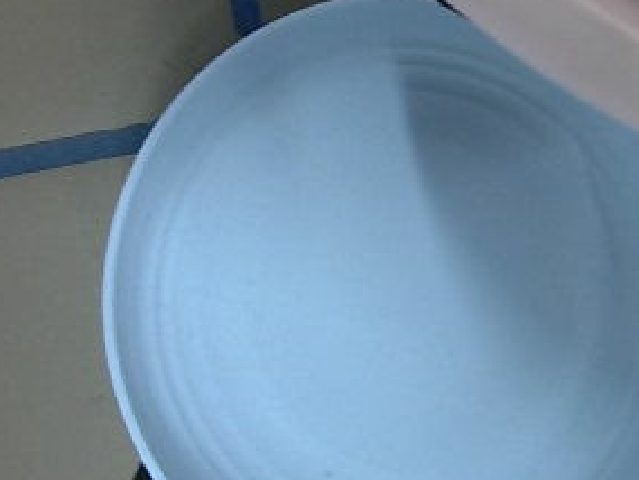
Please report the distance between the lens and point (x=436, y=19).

around 35.3 centimetres

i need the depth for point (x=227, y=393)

around 37.0 centimetres

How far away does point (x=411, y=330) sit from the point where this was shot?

around 37.8 centimetres

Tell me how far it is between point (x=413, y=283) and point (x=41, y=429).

around 15.6 centimetres

